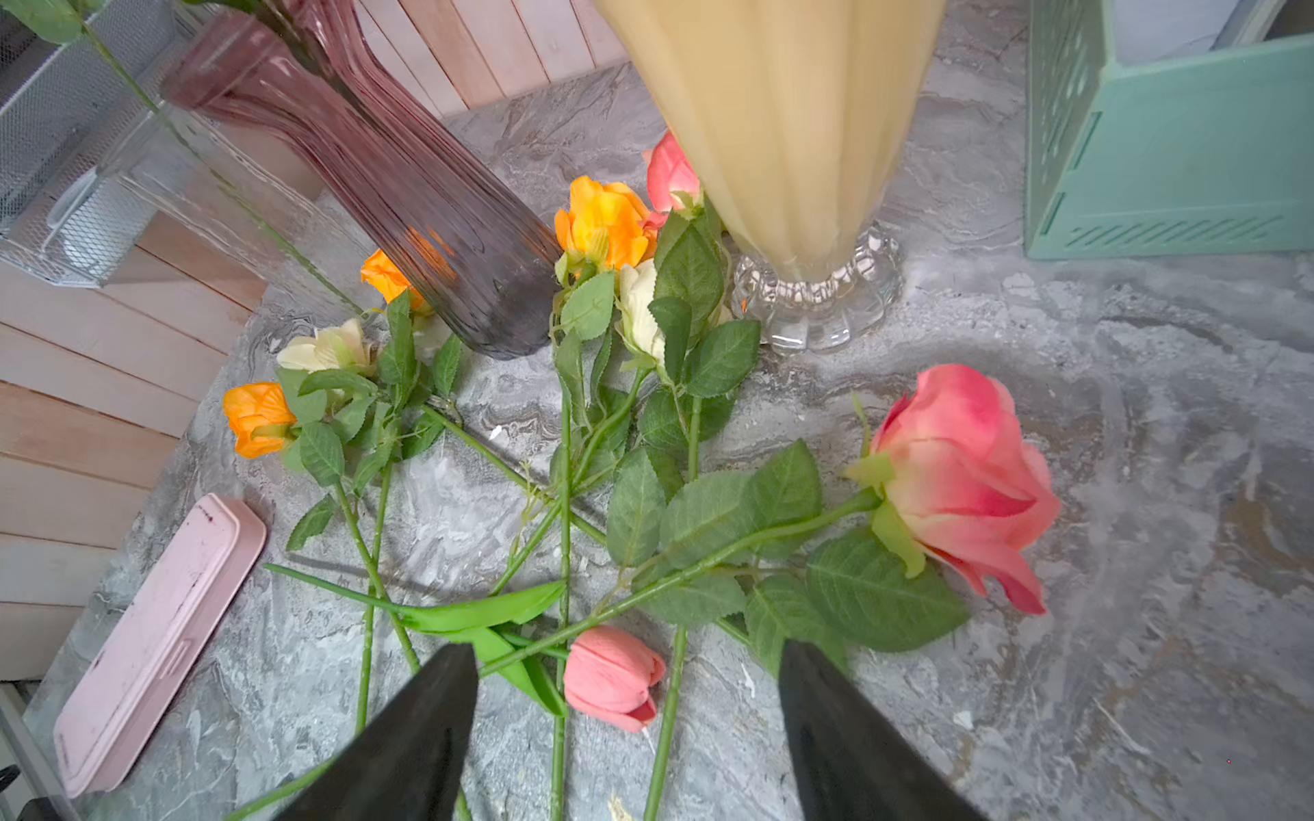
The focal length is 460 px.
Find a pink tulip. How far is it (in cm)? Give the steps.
Location: (613, 668)
Edges: (568, 657), (649, 691)
Apparent span = sqrt((649 - 568)^2 + (691 - 657)^2) = 88 px
True span: about 4.0 cm
Depth = focal length * true span / apparent span = 460 * 4.0 / 88 = 20.9 cm
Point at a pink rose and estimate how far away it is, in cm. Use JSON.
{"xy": [969, 494], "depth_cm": 16.3}
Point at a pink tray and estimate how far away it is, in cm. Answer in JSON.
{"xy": [111, 713], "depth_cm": 35.0}
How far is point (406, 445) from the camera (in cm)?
37.4
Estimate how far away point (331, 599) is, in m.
0.34
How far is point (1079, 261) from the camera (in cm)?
22.1
